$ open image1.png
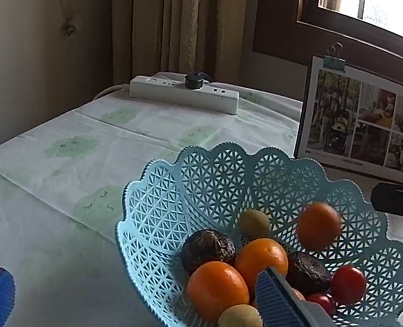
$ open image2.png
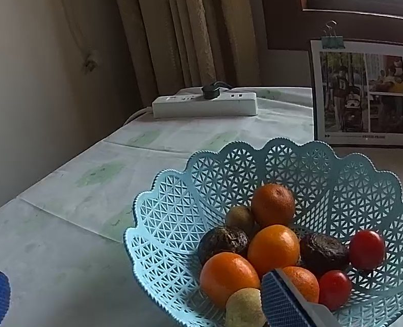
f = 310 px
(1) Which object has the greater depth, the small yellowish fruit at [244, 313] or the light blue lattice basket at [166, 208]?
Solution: light blue lattice basket
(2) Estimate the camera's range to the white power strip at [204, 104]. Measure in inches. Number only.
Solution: 21.1
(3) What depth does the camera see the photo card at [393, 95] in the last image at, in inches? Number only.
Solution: 14.7
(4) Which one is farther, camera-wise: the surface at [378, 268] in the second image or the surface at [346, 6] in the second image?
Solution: surface at [346, 6] in the second image
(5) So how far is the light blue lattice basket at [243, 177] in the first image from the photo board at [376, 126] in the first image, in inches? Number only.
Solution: 9.9
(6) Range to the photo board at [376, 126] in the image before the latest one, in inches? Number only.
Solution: 15.8
